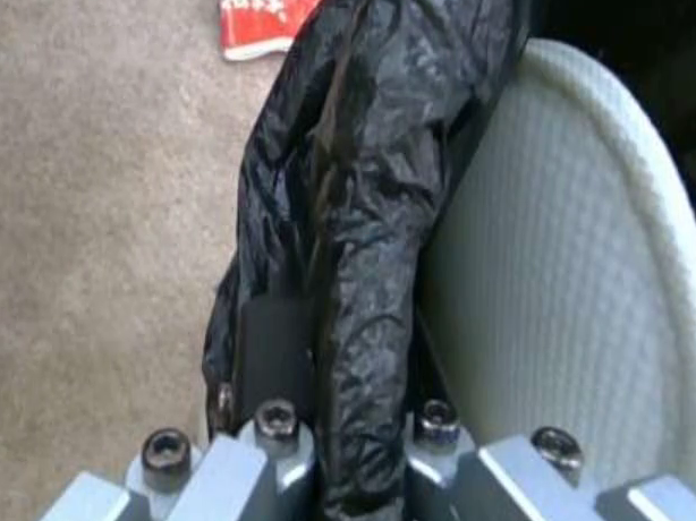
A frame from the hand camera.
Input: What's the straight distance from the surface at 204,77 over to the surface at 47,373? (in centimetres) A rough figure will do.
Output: about 28 cm
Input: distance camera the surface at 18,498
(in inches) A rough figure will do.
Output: about 13 in
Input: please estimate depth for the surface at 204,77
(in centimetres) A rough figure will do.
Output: about 56 cm
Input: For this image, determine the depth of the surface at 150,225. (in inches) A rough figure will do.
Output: about 18 in
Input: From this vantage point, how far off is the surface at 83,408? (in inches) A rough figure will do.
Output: about 15 in
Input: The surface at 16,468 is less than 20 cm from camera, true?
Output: no
